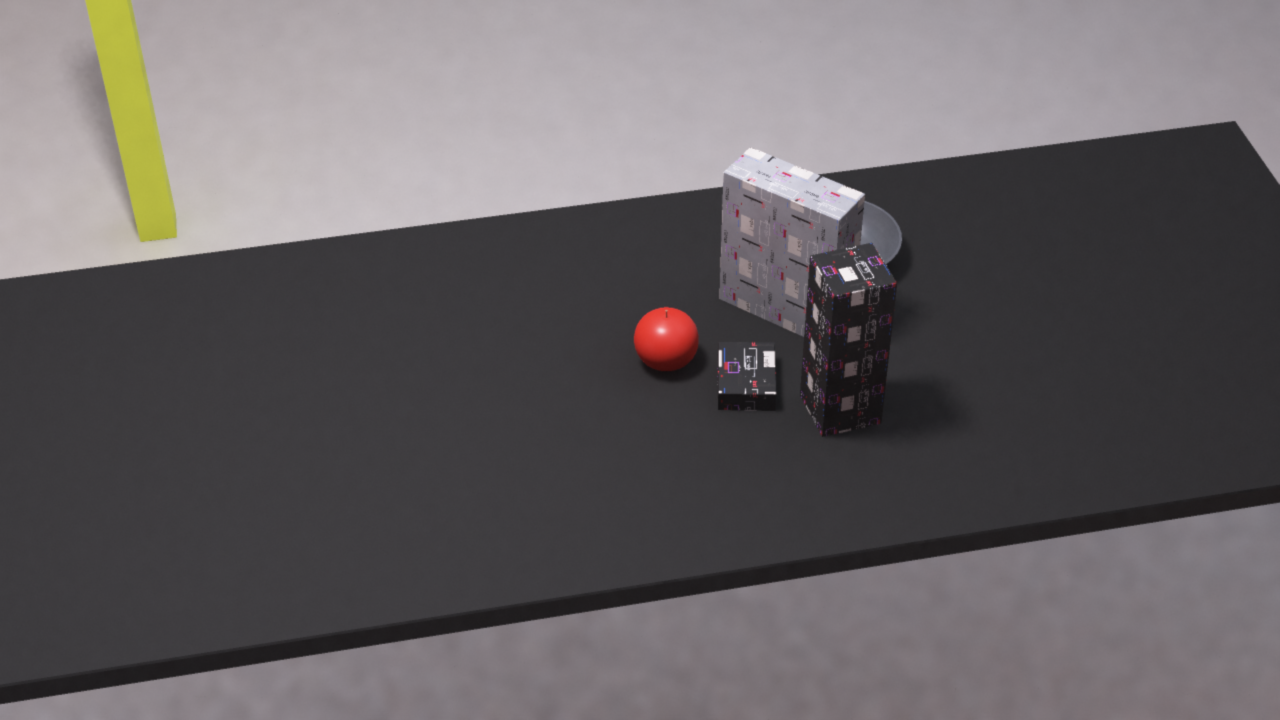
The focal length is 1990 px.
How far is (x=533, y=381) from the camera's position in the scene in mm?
2276

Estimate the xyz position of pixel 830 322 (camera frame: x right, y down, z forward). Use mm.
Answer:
(200, -39, 2095)

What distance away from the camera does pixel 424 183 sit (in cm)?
393.4

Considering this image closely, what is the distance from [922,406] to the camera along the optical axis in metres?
2.244

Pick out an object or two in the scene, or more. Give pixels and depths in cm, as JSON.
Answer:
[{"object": "box", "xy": [847, 338], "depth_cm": 211.5}]

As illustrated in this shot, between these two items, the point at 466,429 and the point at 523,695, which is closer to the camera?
the point at 466,429

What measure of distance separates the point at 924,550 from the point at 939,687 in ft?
3.223

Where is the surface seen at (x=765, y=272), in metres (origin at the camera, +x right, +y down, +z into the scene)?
(0.145, -0.101, 2.302)

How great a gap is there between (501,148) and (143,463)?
1929mm

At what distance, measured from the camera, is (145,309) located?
236.8 centimetres

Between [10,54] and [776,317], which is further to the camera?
[10,54]

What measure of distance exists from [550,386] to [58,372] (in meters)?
0.567

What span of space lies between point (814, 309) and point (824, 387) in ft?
0.290

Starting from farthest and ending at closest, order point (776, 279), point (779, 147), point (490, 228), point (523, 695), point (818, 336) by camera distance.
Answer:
point (779, 147) → point (523, 695) → point (490, 228) → point (776, 279) → point (818, 336)

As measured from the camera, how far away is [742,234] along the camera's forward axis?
228.8 centimetres

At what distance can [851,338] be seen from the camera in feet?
6.944

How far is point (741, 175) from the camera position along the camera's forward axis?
2241 mm

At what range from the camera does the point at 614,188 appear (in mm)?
3921
